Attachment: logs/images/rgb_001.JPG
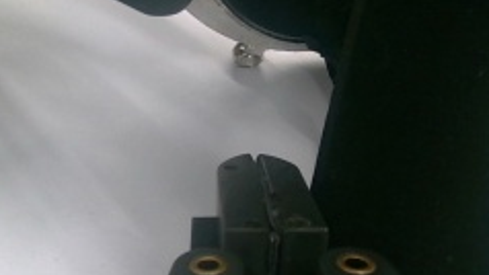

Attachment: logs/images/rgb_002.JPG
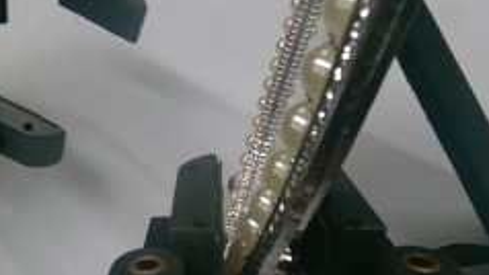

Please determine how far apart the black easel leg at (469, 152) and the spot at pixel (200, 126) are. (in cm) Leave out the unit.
15.6
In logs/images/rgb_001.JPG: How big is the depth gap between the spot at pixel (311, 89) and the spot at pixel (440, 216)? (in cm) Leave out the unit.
8.9
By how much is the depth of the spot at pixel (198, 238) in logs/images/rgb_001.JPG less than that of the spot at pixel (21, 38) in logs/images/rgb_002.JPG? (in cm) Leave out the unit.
24.7
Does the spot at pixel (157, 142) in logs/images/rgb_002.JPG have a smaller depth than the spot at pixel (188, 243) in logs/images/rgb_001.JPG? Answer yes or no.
No
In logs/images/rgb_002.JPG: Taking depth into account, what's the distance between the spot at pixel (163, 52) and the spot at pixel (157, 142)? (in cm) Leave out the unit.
8.5
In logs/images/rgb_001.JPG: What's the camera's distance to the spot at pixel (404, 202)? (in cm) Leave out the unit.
8.8
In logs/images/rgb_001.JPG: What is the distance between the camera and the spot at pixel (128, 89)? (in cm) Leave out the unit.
17.4
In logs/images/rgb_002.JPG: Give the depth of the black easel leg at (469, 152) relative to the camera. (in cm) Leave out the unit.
9.6
